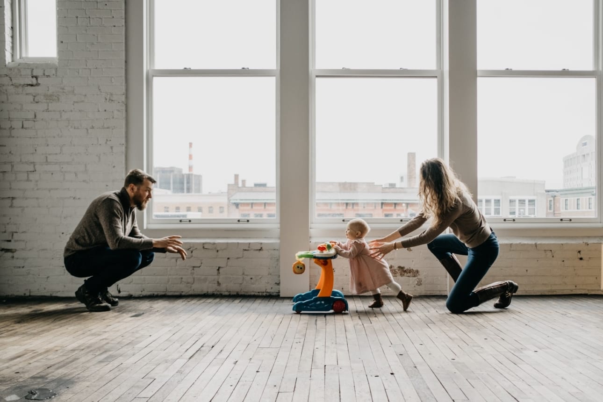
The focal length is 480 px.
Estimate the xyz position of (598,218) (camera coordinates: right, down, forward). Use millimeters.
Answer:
(3086, 177, 4992)

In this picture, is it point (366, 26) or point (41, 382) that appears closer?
point (41, 382)

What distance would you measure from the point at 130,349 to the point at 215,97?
2.86 meters

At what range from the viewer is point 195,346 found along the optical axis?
9.69 feet

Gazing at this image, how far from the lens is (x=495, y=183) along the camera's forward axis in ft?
16.3

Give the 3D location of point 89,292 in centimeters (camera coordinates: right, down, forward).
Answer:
(-179, 77, 405)

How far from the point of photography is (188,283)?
185 inches

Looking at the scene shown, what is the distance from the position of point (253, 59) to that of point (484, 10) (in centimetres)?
246

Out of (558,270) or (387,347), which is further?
(558,270)

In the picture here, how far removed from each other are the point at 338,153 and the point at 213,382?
3058 mm

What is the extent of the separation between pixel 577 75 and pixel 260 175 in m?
3.46

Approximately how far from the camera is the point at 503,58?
4996 mm

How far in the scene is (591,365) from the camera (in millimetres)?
2557

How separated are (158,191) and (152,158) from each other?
1.13 ft

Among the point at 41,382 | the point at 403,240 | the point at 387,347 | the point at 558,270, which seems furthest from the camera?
the point at 558,270

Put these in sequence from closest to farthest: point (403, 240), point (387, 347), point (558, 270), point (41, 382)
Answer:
point (41, 382) → point (387, 347) → point (403, 240) → point (558, 270)

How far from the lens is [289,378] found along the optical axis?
2.36 meters

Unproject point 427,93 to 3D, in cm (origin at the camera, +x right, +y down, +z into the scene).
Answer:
(130, -111, 497)

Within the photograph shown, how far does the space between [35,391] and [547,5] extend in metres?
5.56

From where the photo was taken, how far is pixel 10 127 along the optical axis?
4723mm

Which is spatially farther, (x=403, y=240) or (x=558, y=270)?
(x=558, y=270)

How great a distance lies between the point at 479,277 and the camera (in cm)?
394

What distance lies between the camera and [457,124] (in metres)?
4.72
